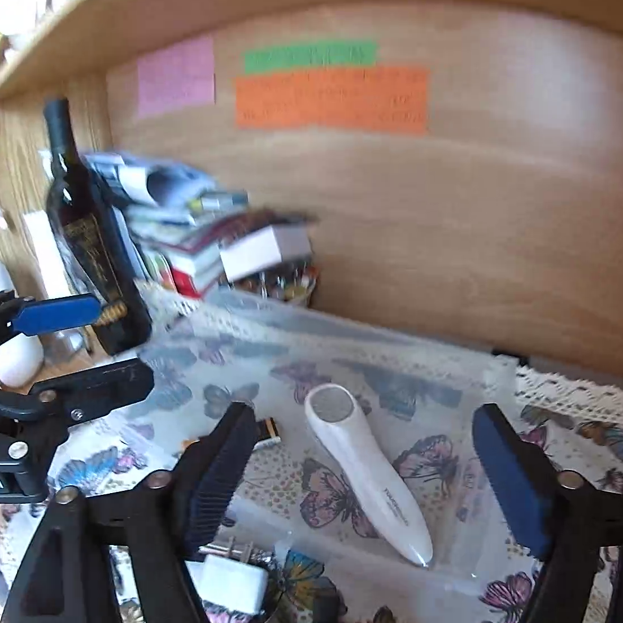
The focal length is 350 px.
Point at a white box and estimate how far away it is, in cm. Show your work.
Position in the image: (269, 247)
Opposite edges: (258, 230), (270, 267)
Size in pixels = √((270 - 258)² + (267 - 230)²) = 39 px
Physical size ≈ 3.7 cm
Depth = focal length × physical size / size in pixels = 350 × 3.7 / 39 = 33.2 cm
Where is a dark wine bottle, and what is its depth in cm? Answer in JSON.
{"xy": [81, 218], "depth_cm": 23.7}
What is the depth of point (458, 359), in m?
0.308
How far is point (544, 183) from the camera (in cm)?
26.1
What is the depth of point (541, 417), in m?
0.273
